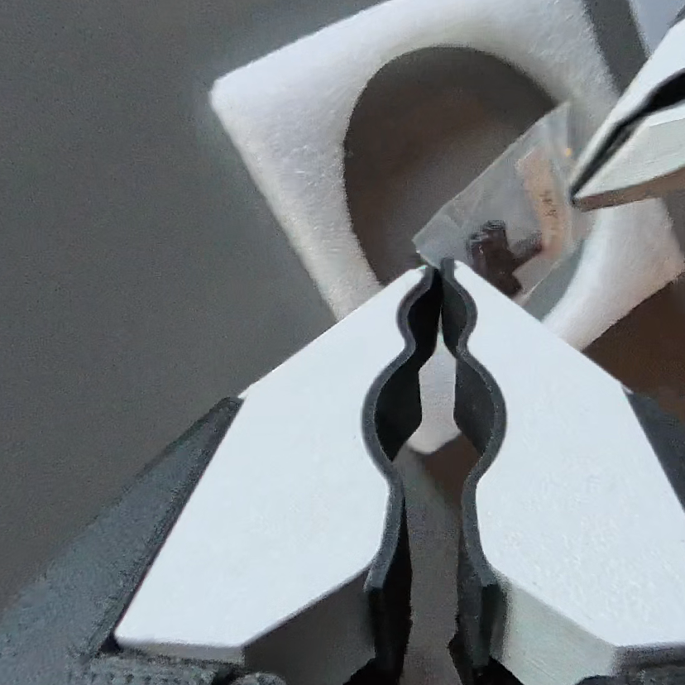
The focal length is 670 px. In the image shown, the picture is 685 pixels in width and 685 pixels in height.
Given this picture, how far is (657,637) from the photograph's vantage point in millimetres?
61

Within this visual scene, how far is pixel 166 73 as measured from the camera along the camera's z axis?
181 mm

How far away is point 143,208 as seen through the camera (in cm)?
18.2

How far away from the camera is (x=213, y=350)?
190 millimetres

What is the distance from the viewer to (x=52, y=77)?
0.573 feet

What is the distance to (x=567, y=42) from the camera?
199 mm

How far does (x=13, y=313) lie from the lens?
17.6 cm
